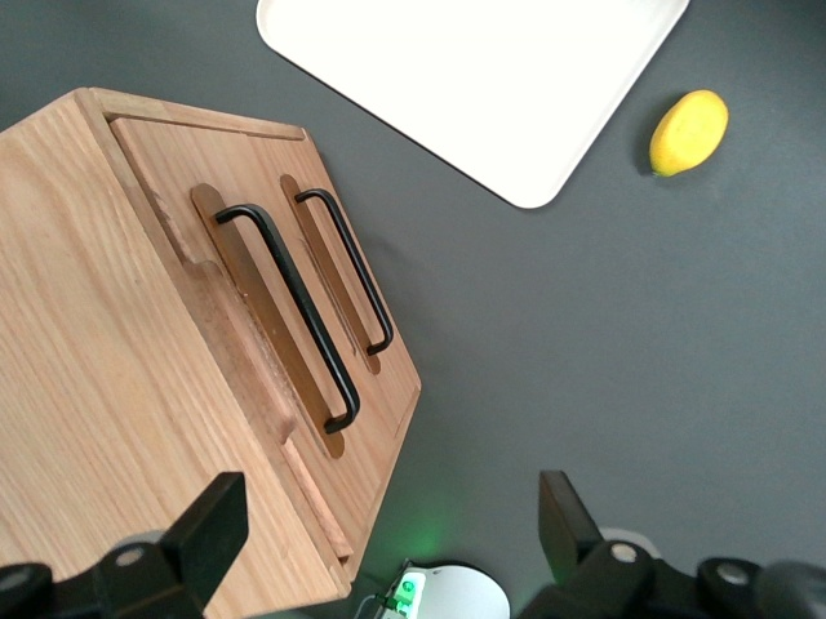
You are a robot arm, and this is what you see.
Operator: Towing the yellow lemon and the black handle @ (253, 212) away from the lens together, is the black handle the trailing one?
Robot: yes
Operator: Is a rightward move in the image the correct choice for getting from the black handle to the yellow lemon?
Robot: yes
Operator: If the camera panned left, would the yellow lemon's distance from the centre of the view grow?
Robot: yes
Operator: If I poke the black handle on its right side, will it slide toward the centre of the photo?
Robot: no
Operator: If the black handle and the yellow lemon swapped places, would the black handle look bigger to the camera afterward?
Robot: no
